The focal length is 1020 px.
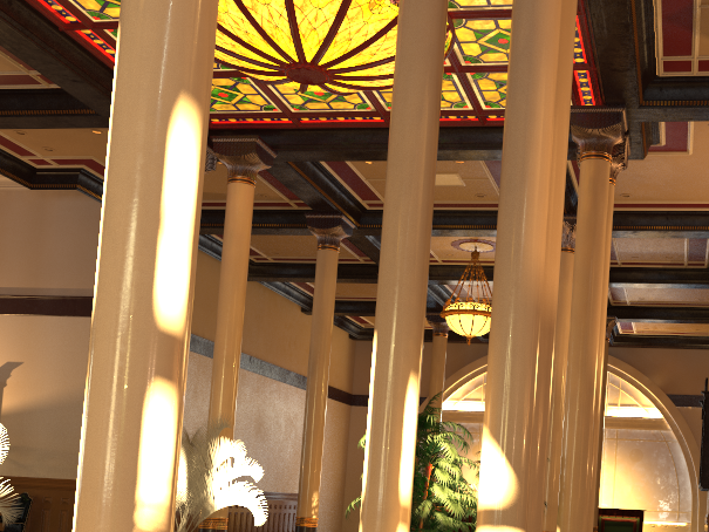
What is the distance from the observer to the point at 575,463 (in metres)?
11.1

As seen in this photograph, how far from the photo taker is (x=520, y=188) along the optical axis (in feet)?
23.2

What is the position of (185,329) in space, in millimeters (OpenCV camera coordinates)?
(-619, 245, 3930)

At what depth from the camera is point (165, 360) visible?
151 inches

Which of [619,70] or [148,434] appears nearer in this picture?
[148,434]

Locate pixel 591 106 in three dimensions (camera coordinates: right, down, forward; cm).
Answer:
(268, -182, 1190)

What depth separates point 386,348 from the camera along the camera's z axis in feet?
23.3

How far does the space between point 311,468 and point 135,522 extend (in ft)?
42.9

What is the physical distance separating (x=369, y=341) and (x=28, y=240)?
44.9 ft

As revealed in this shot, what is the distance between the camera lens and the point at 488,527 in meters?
6.59

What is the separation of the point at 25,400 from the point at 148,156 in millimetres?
14693

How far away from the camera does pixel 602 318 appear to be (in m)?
12.3

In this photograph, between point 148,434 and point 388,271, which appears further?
point 388,271

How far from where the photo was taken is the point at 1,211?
18.6 metres

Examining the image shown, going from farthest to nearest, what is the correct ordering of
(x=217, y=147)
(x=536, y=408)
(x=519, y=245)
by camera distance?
(x=217, y=147)
(x=536, y=408)
(x=519, y=245)

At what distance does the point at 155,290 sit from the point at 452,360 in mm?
26025

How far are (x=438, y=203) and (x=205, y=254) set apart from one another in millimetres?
6231

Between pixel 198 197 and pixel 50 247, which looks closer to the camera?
pixel 198 197

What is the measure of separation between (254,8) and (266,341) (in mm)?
14593

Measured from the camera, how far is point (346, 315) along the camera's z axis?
26.4 meters

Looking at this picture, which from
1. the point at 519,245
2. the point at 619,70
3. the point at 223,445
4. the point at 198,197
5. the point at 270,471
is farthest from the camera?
the point at 270,471

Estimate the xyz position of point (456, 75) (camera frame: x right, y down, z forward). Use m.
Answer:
(1.16, -2.15, 12.23)

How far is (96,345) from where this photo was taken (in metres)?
3.85
